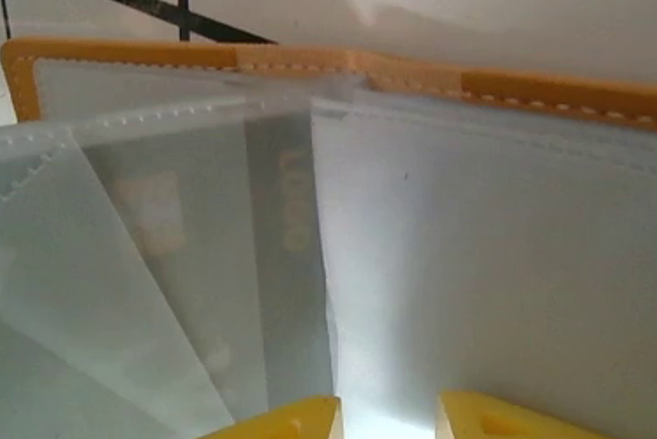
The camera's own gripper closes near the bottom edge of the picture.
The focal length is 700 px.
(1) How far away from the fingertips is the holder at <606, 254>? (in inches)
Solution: 1.6 in
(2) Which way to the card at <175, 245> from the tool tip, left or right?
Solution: left
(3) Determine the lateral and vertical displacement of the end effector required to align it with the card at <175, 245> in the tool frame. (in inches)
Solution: left: 1.1 in / up: 0.9 in
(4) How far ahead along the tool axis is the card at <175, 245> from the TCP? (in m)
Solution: 0.009 m
